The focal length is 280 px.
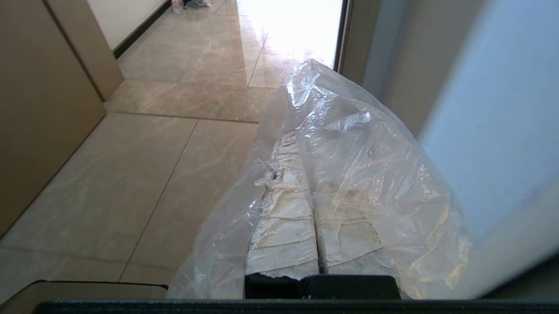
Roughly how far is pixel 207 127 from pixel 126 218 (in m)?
0.44

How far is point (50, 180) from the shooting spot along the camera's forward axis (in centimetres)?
95.1

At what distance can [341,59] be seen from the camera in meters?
0.89

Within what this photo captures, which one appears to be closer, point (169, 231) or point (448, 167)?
point (448, 167)

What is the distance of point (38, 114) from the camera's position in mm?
891

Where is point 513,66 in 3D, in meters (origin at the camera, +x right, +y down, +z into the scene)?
(0.286, -0.113, 0.341)

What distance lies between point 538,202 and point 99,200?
1.05 metres

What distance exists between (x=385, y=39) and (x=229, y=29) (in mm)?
1188

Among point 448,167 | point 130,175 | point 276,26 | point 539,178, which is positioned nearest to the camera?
point 539,178

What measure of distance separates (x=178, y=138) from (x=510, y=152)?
3.302 ft

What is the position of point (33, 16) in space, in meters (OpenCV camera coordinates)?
(-0.752, -0.433, 0.858)

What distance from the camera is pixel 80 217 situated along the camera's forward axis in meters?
0.86

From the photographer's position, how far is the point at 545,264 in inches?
15.31

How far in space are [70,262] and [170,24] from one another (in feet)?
5.07

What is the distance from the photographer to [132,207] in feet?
2.90

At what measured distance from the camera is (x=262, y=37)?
1.66 m

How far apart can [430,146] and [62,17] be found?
1.22 m

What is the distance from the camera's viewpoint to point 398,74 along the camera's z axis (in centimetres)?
77.4

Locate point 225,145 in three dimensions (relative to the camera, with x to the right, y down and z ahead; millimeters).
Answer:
(-205, -47, 1061)

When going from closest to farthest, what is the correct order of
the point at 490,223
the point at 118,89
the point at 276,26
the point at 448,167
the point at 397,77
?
the point at 490,223, the point at 448,167, the point at 397,77, the point at 118,89, the point at 276,26

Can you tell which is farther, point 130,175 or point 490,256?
point 130,175

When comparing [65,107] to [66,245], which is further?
[65,107]

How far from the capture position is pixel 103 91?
1209mm
